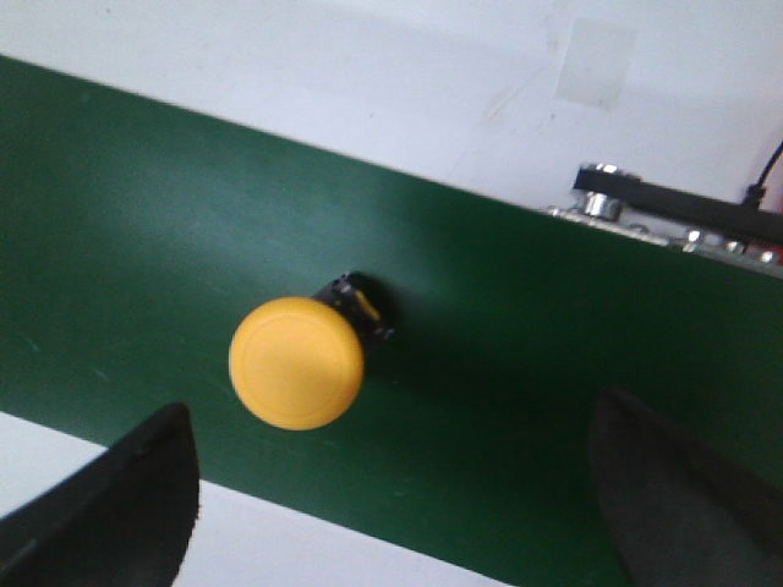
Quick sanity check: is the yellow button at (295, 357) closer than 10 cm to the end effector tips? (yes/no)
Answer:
yes
